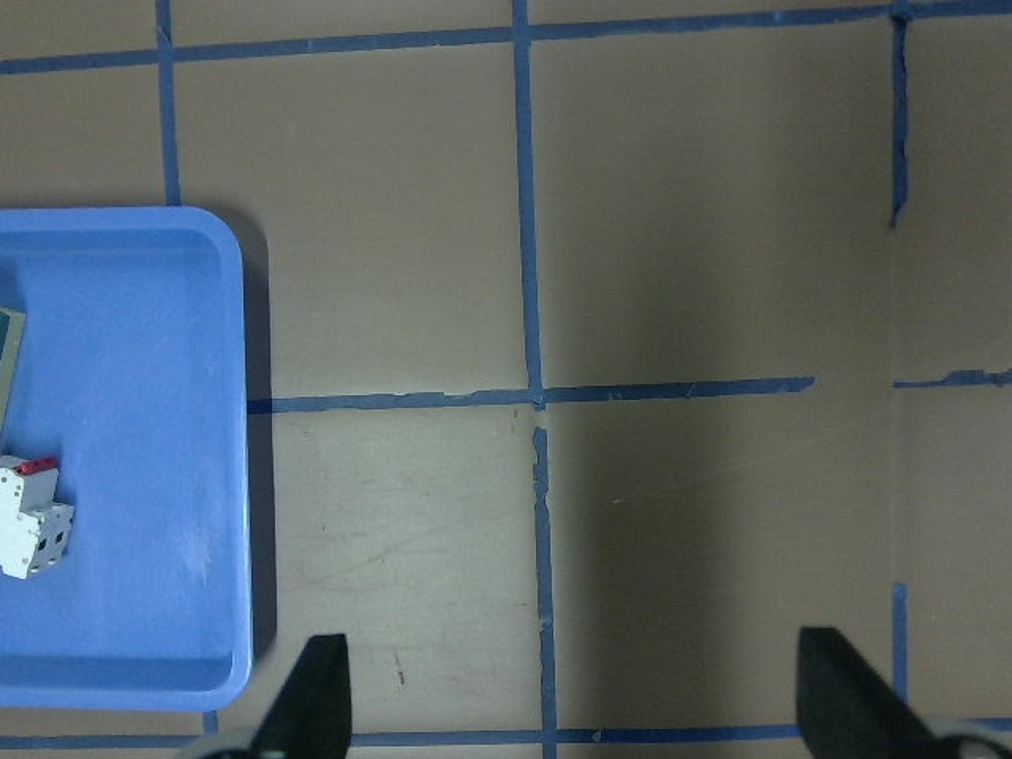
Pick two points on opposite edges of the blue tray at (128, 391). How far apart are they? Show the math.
True size: about 33.4 cm
Opposite edges: (125, 209), (125, 709)
Size in pixels = 709 - 209 = 500 px
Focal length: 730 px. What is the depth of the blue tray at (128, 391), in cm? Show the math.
Depth = focal length * true size / size in pixels = 730 * 33.4 / 500 = 48.8 cm
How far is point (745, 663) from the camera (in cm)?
50.3
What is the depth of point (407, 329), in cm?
49.5
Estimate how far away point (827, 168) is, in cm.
47.8
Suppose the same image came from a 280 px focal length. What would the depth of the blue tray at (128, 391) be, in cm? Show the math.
Depth = focal length * true size / size in pixels = 280 * 33.4 / 500 = 18.7 cm
